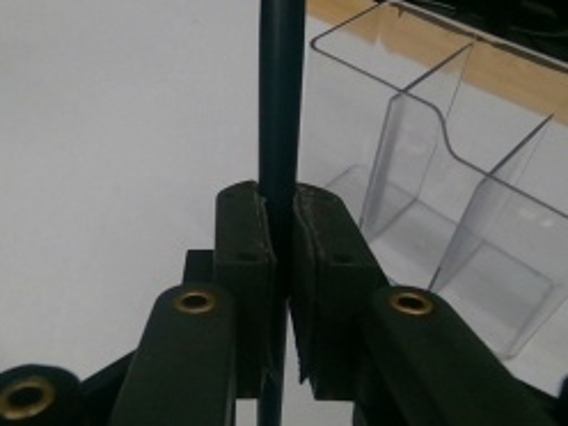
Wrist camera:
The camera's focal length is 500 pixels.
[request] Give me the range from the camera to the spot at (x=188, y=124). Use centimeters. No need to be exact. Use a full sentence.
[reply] From the viewpoint of this photo, the spot at (x=188, y=124) is 33 cm away.
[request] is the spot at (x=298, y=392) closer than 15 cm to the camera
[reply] no
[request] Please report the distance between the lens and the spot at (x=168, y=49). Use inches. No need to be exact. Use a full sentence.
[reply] The distance from the camera to the spot at (x=168, y=49) is 15 in.
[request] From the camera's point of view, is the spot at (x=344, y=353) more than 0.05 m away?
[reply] yes
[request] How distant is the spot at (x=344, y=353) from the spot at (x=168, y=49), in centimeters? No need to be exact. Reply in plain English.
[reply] Straight-line distance, the spot at (x=168, y=49) to the spot at (x=344, y=353): 36 cm.
